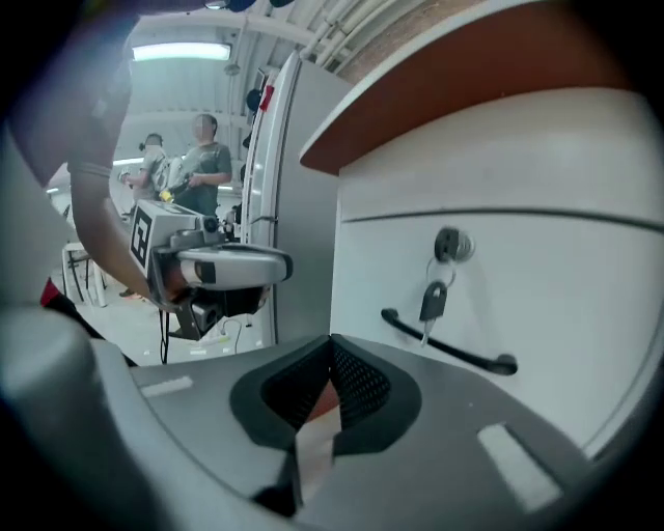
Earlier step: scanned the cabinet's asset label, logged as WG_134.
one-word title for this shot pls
Workshop
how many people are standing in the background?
Two people are standing in the background.
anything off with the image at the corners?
Yes, the corners are dark from the wide fisheye-style lens.
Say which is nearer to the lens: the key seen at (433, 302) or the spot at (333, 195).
key seen at (433, 302)
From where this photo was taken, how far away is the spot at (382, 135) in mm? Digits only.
125
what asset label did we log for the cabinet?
The cabinet's asset label was logged as WG_134.
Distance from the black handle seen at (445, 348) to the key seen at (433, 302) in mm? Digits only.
44
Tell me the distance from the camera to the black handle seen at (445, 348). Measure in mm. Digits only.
98
